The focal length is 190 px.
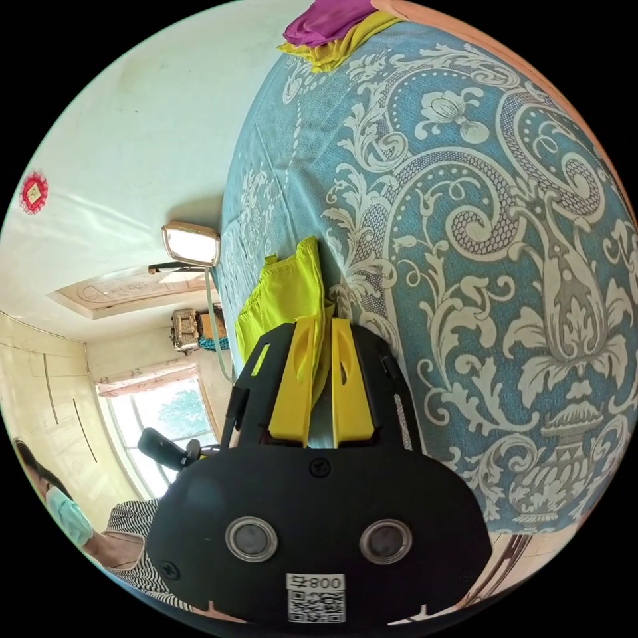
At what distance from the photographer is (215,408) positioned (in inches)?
131.90

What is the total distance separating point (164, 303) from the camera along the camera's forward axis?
2.14 m

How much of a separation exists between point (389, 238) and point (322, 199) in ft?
0.36

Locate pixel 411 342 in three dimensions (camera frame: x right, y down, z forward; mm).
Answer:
(73, 15, 140)

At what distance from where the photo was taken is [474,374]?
0.10 m

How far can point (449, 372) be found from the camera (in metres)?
0.12

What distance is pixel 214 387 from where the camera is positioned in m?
3.41

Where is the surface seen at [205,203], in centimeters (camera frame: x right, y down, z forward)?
(-69.8, -72.2, 85.9)

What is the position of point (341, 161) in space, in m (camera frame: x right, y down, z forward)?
(0.023, -0.183, 0.163)

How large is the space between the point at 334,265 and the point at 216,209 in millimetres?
1185

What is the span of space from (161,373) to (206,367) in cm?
95.4

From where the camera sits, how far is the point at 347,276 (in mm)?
179

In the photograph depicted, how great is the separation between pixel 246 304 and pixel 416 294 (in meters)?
0.57

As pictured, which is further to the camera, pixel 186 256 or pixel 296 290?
pixel 186 256

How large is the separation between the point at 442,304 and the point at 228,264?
1.03 meters

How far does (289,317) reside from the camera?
0.27 metres

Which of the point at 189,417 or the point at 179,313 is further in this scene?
the point at 189,417

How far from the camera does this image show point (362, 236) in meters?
0.17

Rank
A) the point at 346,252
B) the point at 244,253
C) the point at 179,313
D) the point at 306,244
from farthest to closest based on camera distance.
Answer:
the point at 179,313 > the point at 244,253 > the point at 306,244 > the point at 346,252

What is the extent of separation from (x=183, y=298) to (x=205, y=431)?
299.8cm

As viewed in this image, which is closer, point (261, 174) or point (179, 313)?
point (261, 174)

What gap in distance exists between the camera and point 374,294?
0.16m

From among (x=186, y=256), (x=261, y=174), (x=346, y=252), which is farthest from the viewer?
(x=186, y=256)
